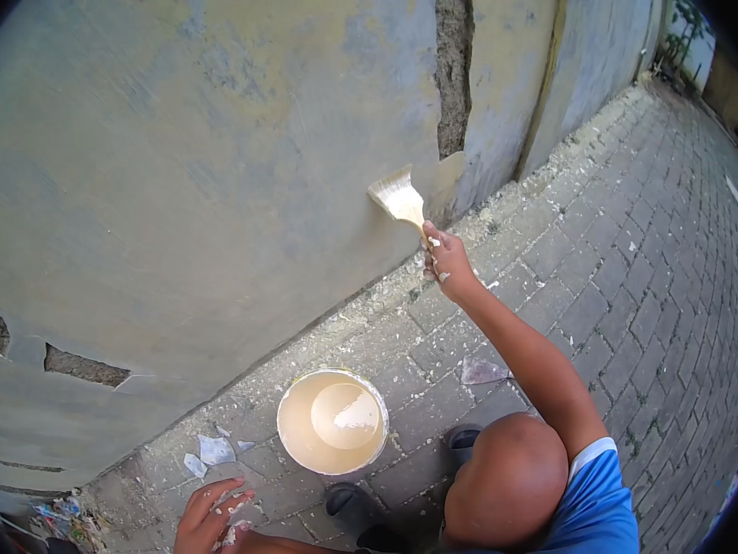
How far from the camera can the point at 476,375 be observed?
0.61 metres

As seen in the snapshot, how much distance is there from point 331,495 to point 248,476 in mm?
232

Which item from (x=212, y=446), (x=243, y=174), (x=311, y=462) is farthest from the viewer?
(x=212, y=446)

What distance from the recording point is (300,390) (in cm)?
75.0

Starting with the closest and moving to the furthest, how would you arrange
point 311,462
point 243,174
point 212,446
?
point 243,174 < point 311,462 < point 212,446

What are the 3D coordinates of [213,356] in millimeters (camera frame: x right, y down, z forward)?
(-303, 156, 480)

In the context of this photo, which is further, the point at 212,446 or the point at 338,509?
the point at 212,446

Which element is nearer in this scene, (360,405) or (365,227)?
(365,227)

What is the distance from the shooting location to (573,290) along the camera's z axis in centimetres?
64.7

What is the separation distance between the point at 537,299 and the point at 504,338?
0.39 meters

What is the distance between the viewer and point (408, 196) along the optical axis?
18.08 inches

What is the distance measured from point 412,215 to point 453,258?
0.319 feet

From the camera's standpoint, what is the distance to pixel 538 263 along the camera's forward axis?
0.70m

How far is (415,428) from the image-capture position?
1.904ft

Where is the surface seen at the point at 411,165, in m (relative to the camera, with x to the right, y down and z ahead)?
(0.073, -0.186, 0.449)

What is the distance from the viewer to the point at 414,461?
546mm

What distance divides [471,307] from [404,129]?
0.28 metres

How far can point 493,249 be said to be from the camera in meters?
0.73

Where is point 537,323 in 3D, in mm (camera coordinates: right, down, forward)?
(437, 119, 637)

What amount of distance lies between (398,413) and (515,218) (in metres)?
0.63

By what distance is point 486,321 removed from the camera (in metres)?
0.39

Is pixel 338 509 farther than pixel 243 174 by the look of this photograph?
Yes

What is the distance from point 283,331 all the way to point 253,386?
0.19 m
